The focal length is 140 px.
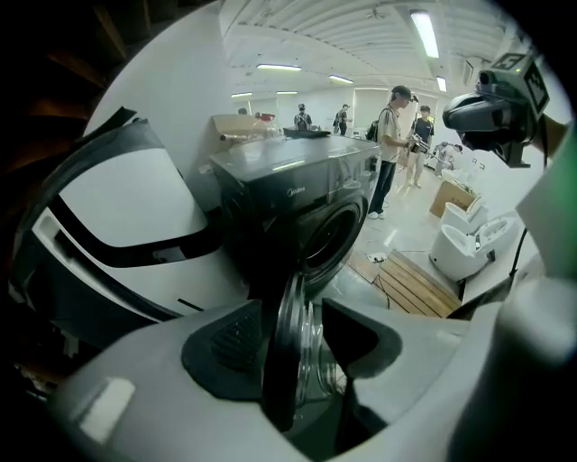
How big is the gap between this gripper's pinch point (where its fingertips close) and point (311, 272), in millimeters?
556

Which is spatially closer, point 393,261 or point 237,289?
point 237,289

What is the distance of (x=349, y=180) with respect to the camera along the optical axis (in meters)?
0.382

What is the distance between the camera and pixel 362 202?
537mm

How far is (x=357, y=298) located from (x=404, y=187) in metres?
3.118

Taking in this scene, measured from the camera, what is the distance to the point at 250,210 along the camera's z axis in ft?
0.882

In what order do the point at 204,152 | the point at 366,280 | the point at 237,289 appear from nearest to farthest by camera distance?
1. the point at 237,289
2. the point at 366,280
3. the point at 204,152

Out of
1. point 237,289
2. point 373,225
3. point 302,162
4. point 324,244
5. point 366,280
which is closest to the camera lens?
point 302,162

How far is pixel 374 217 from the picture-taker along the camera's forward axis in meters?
1.766

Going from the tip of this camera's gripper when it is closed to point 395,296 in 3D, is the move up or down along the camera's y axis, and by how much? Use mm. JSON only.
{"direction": "down", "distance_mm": 441}

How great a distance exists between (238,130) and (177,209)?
1.233 metres

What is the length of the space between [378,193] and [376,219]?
0.398 metres

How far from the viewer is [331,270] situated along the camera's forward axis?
0.801m

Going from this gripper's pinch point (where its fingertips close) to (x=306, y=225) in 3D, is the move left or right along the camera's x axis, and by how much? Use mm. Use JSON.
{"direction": "right", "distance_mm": 38}

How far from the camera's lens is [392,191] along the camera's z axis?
2.343 m

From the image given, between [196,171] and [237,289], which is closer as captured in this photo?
[237,289]

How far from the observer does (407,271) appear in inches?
40.83

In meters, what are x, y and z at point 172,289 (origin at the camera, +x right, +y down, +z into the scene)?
(-0.342, 0.162, 0.304)

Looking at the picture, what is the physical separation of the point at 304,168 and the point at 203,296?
51.1cm

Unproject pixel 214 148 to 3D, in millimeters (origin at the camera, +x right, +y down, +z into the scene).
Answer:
(-795, -884, 1168)

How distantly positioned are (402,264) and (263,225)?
1.453 meters

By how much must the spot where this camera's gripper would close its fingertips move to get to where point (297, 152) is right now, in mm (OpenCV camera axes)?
(12, -275, 232)

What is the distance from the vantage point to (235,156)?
15.73 inches

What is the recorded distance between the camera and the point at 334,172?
0.325 m

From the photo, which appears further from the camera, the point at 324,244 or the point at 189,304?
the point at 324,244

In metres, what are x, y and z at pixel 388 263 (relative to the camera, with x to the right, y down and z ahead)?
(0.936, 0.295, 1.128)

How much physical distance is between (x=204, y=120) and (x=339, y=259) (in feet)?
5.563
